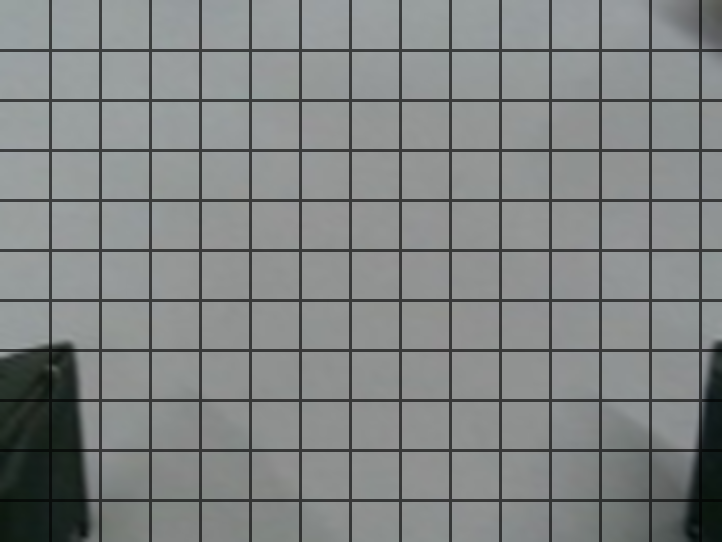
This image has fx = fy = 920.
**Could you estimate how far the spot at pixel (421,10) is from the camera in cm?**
I'd estimate 15.4 cm.

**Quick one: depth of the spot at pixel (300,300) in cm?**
Around 12.1 cm.

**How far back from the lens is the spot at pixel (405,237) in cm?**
Maybe 12.8 cm.

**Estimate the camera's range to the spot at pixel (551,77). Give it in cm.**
I'd say 14.6 cm.

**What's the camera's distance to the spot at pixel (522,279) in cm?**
Looks like 12.5 cm.

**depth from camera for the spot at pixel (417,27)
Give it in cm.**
Roughly 15.1 cm.

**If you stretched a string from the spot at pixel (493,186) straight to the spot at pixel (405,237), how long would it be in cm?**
Close to 1.6 cm.

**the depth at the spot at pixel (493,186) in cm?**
It's about 13.3 cm away.

